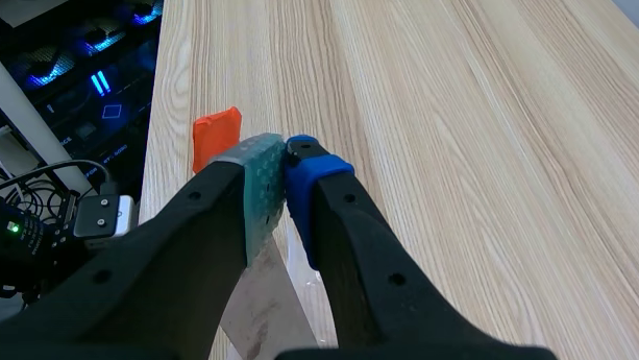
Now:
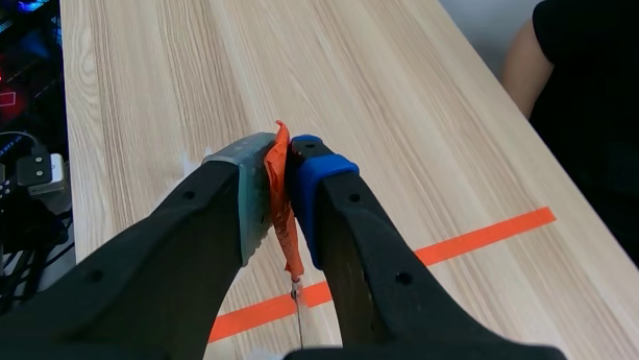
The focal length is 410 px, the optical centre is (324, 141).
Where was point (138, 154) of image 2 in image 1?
hidden
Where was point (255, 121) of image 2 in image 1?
[385, 173]
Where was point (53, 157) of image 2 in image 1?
[123, 199]
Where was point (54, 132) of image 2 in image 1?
hidden
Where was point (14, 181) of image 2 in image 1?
[71, 228]
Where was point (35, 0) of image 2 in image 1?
[150, 13]
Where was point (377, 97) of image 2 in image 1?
[560, 157]
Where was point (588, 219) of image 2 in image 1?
out of view
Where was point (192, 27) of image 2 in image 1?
[309, 45]
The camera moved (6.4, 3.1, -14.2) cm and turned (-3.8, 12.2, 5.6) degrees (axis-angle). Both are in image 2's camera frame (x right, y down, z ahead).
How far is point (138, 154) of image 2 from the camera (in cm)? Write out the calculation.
Same point in image 1: hidden, so can't triangulate
Depth by eye ≈ 45.8 cm
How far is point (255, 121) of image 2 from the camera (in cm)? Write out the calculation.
Same point in image 1: (385, 173)
Lens distortion: small
Corrected for the turn = (385, 173) rotated by (3.8, -12.2, -5.6) degrees = (299, 144)
Shift in x = 299 − 255 = 44 px
Pixels from centre = 299 − 324 = -25 px
Depth = (focal length × move right − pixels from centre × move ahead) ÷ shift = (410 × 6.4 − (-25) × (-14.2)) ÷ 44 = (2624 − 355) ÷ 44 = 2269 ÷ 44 = 51.6 cm
